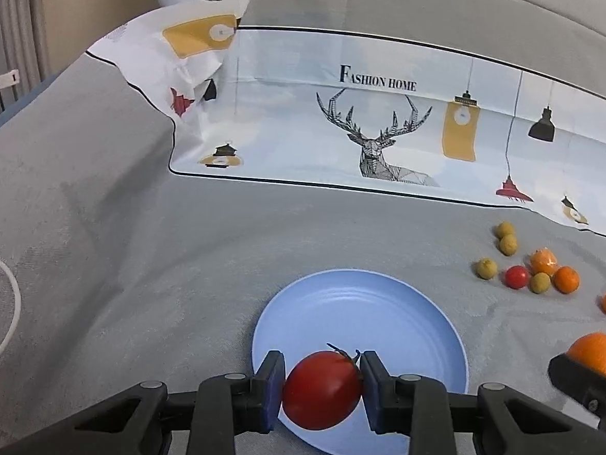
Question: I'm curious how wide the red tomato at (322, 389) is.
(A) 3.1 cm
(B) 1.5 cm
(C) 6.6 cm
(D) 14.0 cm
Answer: A

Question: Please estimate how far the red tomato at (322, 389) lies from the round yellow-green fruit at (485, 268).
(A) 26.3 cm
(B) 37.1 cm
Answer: B

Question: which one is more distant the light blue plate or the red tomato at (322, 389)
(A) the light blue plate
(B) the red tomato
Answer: A

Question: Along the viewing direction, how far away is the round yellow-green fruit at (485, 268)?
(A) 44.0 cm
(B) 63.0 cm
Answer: A

